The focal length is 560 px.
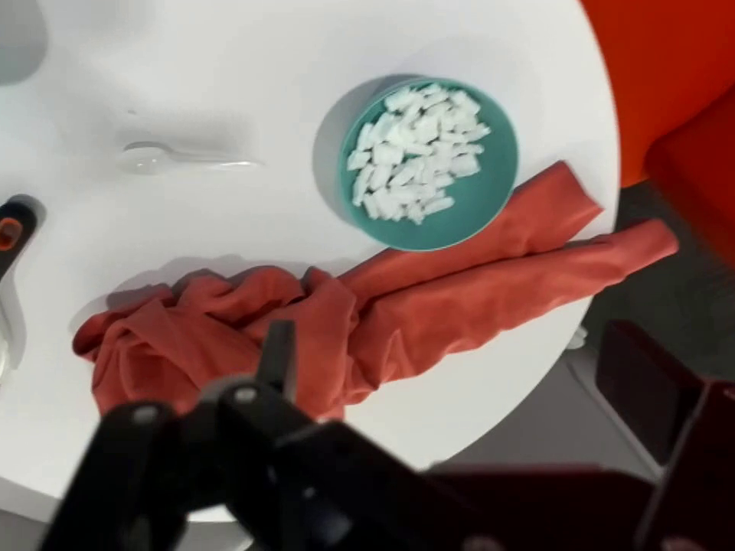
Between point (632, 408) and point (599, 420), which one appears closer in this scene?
point (632, 408)

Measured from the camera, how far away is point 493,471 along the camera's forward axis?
9.6 centimetres

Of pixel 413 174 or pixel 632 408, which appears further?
pixel 413 174

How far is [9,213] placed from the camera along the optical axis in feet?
1.730

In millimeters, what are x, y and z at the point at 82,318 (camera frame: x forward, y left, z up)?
(624, 325, -49)

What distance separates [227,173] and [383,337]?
0.264m

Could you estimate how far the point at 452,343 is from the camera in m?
0.706

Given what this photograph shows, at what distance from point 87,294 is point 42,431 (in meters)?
0.235

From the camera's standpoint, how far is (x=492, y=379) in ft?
2.574

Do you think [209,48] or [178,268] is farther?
[178,268]

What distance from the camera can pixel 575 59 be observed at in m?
0.555

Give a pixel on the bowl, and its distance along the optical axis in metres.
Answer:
(494, 167), 0.571 metres

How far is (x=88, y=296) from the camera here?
61.0 cm

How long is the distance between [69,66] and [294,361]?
1.528ft

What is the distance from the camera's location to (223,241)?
23.61 inches

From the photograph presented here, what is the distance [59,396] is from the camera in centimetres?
68.0

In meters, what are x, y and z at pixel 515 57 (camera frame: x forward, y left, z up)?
(0.544, -0.140, 0.208)

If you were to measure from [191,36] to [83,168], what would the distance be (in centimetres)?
16.8
